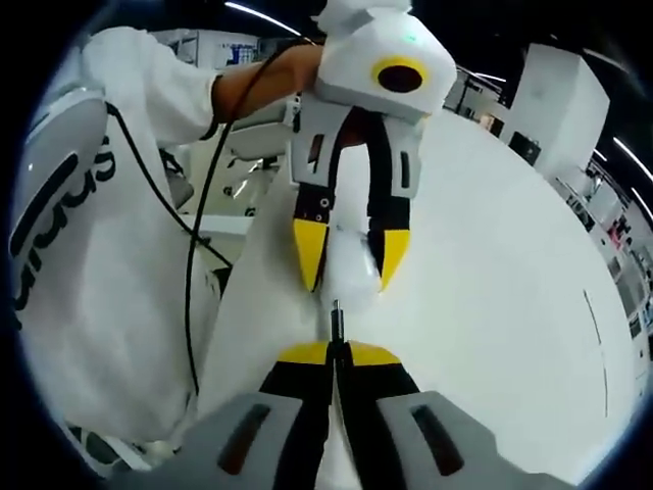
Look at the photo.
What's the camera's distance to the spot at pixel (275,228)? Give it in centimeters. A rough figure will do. Close to 20 cm.
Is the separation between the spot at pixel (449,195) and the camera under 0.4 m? Yes
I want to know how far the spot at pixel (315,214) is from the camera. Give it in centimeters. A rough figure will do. Approximately 13 cm.
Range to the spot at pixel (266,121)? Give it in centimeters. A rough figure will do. Depth: 135 cm.
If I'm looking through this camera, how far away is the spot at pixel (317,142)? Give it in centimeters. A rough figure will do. Maybe 12 cm.
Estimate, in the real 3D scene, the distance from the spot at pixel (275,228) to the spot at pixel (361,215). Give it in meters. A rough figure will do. It comes to 0.09 m.
